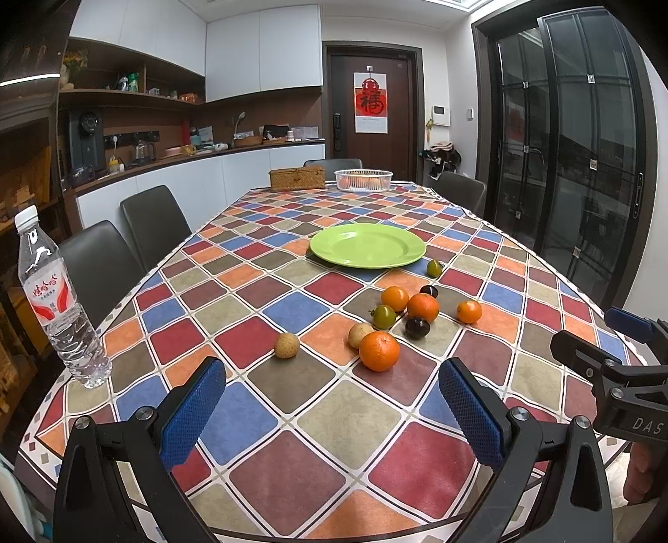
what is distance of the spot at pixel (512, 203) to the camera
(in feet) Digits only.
5.2
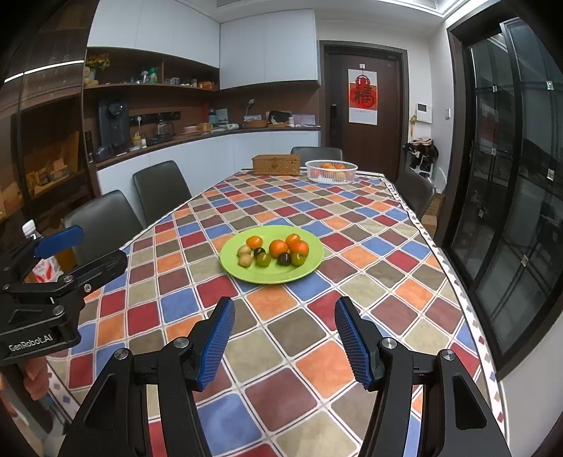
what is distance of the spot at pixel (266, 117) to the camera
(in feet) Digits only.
6.9
